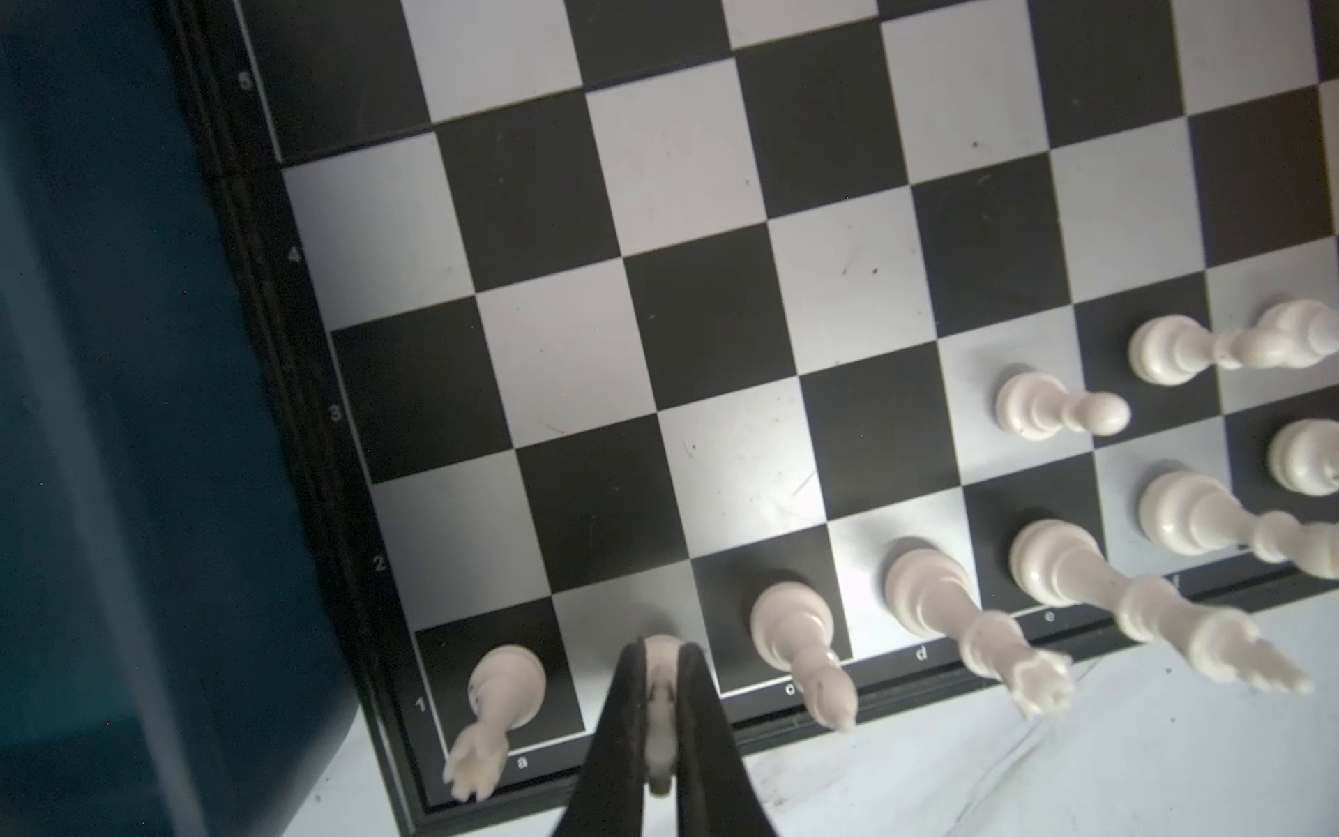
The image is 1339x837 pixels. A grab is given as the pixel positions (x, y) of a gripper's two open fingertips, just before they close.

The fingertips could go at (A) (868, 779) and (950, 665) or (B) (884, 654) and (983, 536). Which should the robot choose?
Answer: B

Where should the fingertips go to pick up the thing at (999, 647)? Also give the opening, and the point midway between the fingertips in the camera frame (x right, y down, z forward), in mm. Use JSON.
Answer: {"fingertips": [[902, 663], [992, 551]], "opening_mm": 33, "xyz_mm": [67, 44, 111]}

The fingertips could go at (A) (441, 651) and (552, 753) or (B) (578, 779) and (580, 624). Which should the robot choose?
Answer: A

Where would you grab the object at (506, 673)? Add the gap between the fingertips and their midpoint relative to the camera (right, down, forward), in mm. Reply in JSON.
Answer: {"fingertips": [[439, 663], [570, 721]], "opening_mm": 33, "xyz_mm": [-37, 63, 112]}

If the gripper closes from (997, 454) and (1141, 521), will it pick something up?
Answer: No

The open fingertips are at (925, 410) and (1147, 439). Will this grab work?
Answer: Yes

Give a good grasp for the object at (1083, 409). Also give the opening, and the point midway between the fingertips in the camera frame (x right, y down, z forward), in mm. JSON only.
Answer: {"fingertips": [[1016, 346], [1059, 481]], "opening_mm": 33, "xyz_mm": [90, 2, 113]}

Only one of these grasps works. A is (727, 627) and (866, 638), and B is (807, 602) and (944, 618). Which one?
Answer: A

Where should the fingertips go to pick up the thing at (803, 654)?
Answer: [[764, 513], [824, 746]]

